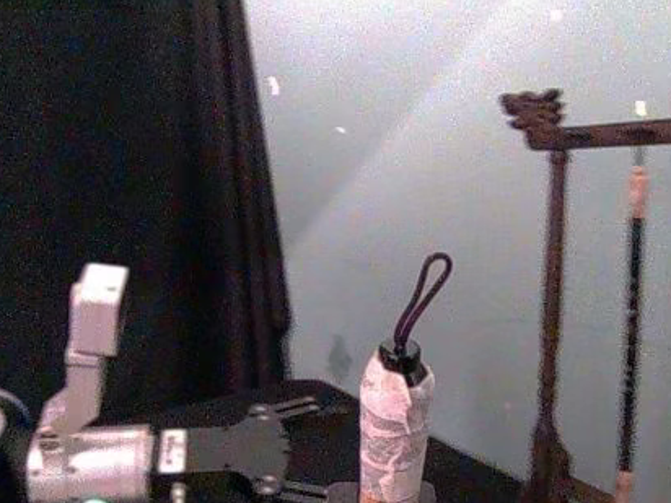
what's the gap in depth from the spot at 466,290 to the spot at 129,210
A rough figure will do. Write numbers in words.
two hundred eighty-eight millimetres
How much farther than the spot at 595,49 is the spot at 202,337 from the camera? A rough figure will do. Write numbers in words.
five hundred twenty-nine millimetres
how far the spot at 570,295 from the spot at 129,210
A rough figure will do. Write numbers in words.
six hundred sixty-seven millimetres
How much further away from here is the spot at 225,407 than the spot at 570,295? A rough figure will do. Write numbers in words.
three hundred fifty-three millimetres
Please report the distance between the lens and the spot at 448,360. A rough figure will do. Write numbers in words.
seven hundred twenty-four millimetres
